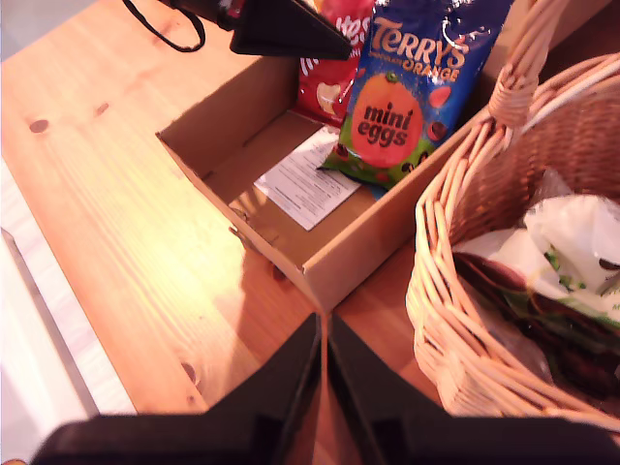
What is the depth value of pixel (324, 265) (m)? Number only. 0.268
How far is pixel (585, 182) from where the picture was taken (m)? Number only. 0.290
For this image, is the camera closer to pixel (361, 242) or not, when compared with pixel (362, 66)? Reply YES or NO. YES
